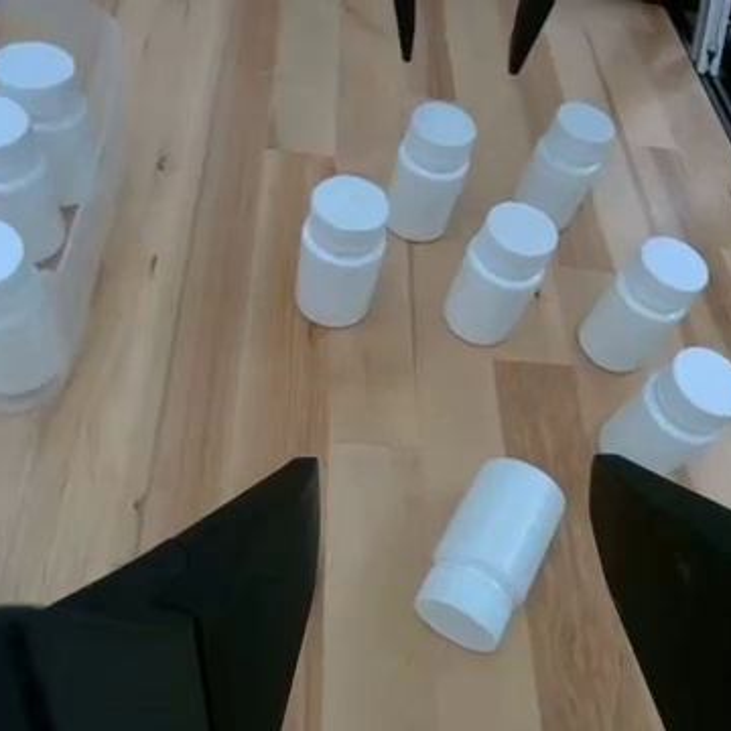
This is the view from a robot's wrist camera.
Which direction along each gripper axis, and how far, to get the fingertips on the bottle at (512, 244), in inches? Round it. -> Right 2 inches; up 0 inches; forward 8 inches
